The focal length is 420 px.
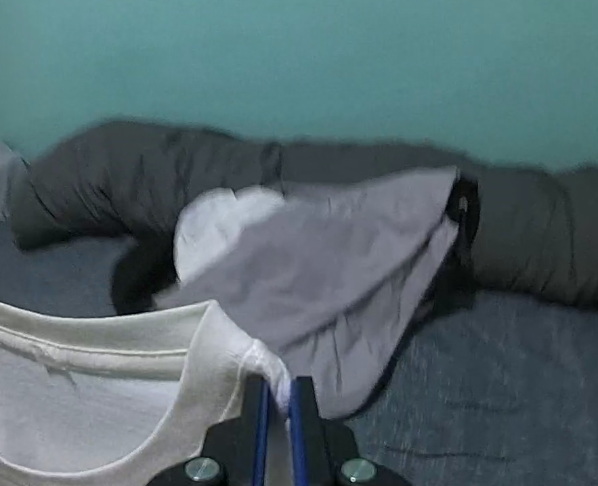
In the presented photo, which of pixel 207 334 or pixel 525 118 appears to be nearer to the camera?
pixel 207 334

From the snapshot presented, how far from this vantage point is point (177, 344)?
0.489 feet

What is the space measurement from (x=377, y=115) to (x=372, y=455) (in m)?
0.82

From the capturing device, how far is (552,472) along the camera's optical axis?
0.41m

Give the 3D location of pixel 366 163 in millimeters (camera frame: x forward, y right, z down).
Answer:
(885, 145, -173)

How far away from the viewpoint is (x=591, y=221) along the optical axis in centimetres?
66.9

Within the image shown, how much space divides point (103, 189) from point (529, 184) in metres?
0.93

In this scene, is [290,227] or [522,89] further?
[522,89]

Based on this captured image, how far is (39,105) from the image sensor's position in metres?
1.26

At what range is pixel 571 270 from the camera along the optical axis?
2.198 ft

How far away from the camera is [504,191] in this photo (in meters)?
0.76

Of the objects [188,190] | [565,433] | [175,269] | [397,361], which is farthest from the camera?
[188,190]

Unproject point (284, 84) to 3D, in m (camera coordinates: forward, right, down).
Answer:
(1.053, -0.035, -0.423)

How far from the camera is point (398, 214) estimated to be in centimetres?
69.0

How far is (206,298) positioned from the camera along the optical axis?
1.891 feet

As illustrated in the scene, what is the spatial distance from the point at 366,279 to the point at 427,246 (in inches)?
5.22

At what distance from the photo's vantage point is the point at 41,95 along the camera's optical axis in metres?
1.24

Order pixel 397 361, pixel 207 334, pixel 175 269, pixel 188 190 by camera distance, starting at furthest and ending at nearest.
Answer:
pixel 188 190, pixel 175 269, pixel 397 361, pixel 207 334

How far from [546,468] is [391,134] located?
2.790 ft

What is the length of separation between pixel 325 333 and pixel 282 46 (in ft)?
2.55

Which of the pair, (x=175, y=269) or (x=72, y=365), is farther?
(x=175, y=269)

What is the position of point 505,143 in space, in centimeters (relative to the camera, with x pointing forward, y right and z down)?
(97.1, 53.7, -26.6)

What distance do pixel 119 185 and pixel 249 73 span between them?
46.4 centimetres
